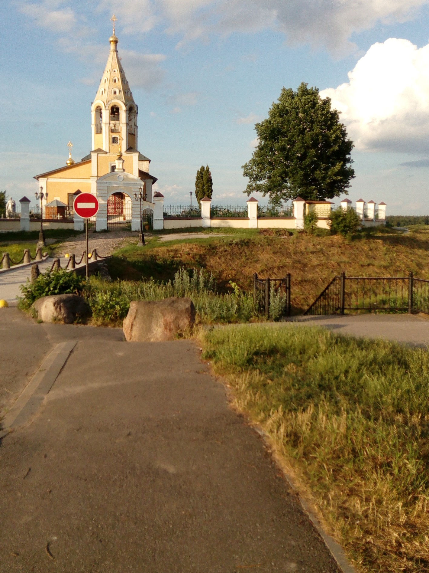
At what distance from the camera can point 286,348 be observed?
6.76 m

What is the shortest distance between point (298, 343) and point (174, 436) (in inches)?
122

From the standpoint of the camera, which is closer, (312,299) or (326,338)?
(326,338)

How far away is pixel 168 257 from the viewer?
81.9ft

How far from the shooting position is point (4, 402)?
5146 millimetres

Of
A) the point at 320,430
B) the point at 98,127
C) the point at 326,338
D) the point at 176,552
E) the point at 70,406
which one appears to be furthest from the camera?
the point at 98,127

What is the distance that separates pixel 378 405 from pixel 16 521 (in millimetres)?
3194

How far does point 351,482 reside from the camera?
11.2ft

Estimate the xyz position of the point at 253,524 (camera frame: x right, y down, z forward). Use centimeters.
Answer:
(23, 143, 312)

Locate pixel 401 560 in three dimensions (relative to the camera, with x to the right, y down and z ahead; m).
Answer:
(0.99, 1.45, 2.81)

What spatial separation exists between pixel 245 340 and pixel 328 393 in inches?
78.5

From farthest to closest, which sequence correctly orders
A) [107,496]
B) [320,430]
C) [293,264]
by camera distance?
[293,264] > [320,430] > [107,496]

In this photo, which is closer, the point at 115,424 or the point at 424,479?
the point at 424,479

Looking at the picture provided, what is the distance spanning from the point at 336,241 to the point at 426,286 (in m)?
16.2

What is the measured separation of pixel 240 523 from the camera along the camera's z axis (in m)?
3.12

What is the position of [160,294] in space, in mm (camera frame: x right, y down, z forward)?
(-1332, 189, 11993)

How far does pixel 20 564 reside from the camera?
2.72 meters

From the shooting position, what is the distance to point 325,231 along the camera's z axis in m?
35.0

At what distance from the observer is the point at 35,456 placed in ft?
12.9

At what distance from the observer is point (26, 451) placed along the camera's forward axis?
400 cm

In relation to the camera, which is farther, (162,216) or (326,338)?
(162,216)

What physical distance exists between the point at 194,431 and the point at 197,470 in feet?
2.10

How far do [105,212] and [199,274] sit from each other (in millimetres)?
15358
